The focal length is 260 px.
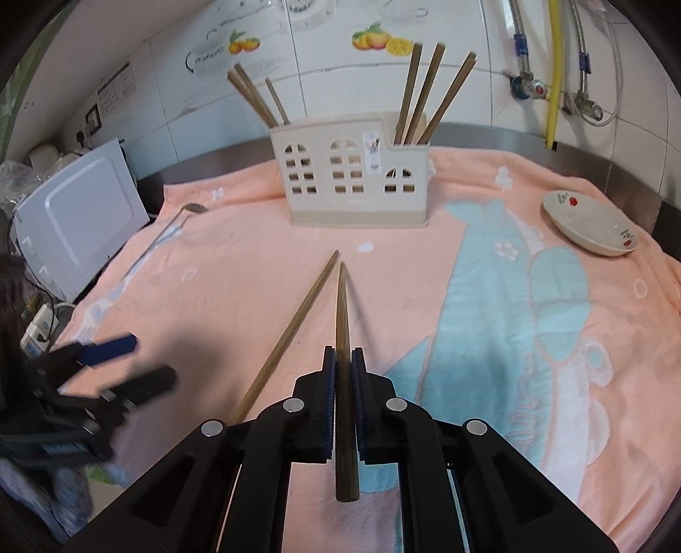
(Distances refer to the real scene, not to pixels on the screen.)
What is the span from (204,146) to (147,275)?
312 millimetres

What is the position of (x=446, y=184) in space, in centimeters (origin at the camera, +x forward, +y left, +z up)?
(39.8, -18.3, 18.0)

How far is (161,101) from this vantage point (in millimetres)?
364

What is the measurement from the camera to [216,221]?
0.414 metres

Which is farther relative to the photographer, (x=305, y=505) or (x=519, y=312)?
(x=519, y=312)

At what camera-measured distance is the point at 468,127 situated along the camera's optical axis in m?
0.333

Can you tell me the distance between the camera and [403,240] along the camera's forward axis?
0.991 feet

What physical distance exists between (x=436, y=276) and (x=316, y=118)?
1.153 ft

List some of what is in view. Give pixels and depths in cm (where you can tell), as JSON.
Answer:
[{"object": "cream utensil holder", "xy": [353, 179], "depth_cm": 29.2}, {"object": "yellow hose", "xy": [557, 72]}, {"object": "small white dish", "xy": [589, 223]}, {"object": "white appliance", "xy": [76, 212]}, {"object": "brown chopstick", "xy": [341, 306]}]

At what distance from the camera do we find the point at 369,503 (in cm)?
11.4

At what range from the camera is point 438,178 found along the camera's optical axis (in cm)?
39.8

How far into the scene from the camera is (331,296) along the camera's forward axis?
24.6 cm

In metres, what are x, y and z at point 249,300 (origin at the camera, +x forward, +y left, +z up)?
(0.257, 0.093, -0.012)

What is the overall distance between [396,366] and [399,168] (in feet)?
0.708

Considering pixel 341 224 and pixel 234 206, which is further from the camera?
pixel 234 206

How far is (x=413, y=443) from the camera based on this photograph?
0.189 ft

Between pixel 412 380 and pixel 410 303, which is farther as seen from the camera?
pixel 410 303

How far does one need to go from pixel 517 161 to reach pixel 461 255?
25.9 centimetres
